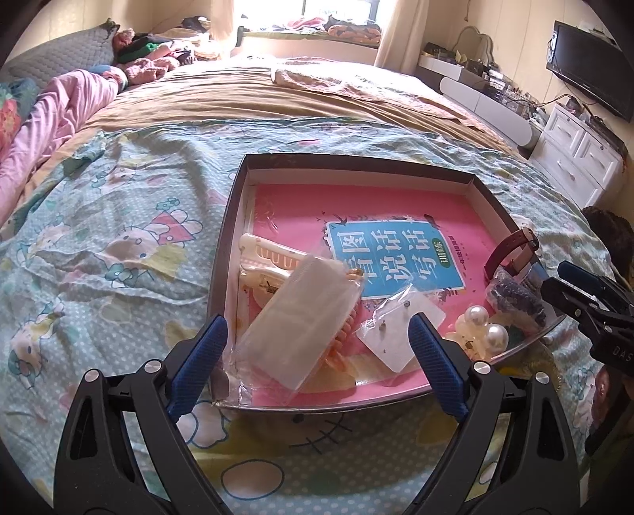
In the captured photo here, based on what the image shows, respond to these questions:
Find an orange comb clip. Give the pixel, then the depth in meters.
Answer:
(337, 360), 0.129 meters

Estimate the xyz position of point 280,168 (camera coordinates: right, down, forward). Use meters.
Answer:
(-0.038, -0.089, 0.244)

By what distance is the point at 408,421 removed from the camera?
0.121m

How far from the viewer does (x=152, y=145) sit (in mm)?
315

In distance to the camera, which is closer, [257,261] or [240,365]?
[240,365]

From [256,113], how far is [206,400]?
0.486 m

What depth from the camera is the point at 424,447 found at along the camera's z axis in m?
0.108

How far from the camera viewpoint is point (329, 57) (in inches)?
77.26

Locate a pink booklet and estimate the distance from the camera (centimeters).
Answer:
(396, 254), 20.8 centimeters

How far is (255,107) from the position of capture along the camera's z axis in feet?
1.458

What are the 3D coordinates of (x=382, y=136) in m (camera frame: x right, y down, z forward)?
(0.118, -0.209, 0.390)

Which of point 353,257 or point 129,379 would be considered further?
point 353,257

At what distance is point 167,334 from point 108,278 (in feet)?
0.283

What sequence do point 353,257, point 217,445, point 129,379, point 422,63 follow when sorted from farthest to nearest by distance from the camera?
point 422,63, point 353,257, point 217,445, point 129,379

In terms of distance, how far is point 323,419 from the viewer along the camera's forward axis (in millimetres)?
122

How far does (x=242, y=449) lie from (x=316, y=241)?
0.555 feet

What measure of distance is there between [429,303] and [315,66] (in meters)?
1.283

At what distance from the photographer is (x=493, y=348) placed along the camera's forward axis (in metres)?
0.125

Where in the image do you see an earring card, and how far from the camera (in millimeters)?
(400, 337), 149 millimeters

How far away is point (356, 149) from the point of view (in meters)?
0.335
